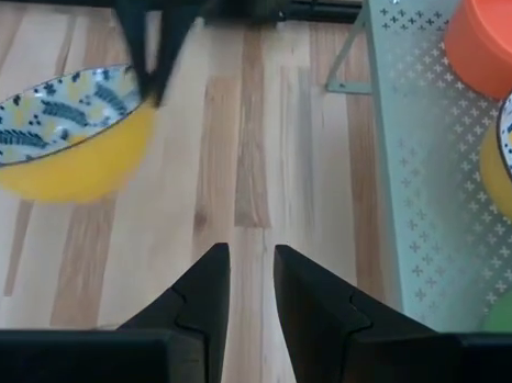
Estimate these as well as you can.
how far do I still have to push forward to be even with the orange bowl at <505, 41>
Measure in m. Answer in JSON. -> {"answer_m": 0.176}
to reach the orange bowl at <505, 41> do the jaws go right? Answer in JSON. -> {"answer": true}
